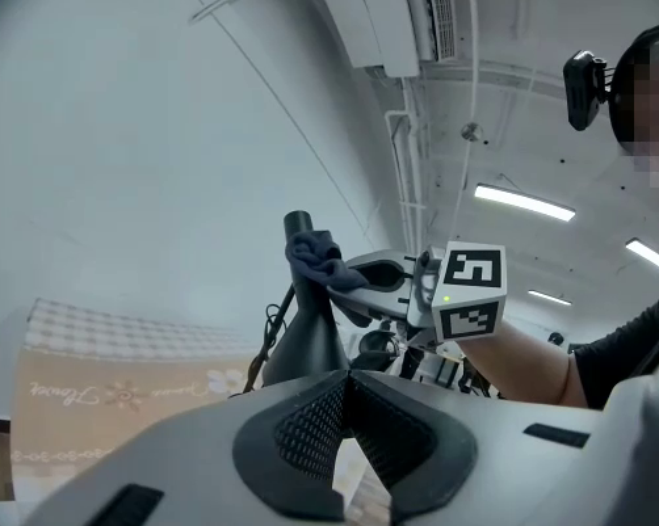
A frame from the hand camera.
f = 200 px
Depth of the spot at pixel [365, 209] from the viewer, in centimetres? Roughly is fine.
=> 254 cm
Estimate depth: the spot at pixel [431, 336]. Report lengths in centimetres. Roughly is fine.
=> 18 cm
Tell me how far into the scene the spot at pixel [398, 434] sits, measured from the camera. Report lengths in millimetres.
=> 62 mm
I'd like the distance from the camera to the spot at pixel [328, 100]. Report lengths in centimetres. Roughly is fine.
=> 143 cm
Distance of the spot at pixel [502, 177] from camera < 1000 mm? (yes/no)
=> No
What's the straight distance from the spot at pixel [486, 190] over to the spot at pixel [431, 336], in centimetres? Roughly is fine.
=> 244 cm
